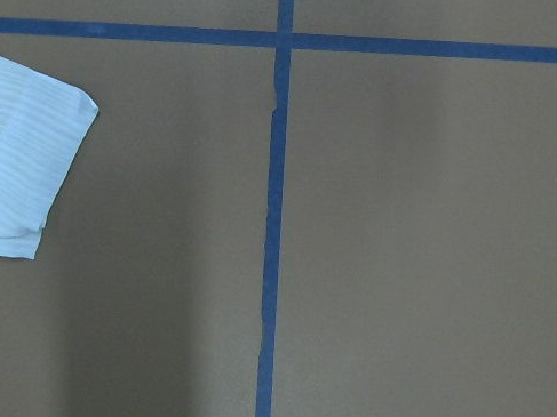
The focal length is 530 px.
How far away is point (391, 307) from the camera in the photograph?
345mm

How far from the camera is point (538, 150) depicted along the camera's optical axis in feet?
1.129

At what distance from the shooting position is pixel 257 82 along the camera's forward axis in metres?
0.341

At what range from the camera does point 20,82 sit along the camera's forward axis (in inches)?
13.33

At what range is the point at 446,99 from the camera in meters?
0.343

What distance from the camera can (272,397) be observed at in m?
0.346

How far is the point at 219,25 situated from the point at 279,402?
0.814 ft

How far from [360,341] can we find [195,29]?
22.9 cm

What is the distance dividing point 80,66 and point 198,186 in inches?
4.24

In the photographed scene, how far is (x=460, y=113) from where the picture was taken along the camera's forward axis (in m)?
0.343

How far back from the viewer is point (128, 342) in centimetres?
34.4

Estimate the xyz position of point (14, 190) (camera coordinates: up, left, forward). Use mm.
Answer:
(12, 169, 338)

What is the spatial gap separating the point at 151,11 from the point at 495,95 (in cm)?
22.8

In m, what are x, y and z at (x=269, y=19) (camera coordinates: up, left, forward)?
(0.121, 0.006, 0.341)

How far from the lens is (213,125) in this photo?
1.121 ft

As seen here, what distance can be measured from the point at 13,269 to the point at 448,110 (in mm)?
301

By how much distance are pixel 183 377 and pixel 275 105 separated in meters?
0.187

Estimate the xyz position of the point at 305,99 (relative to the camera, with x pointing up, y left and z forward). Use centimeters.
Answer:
(7.0, -1.8, 34.2)
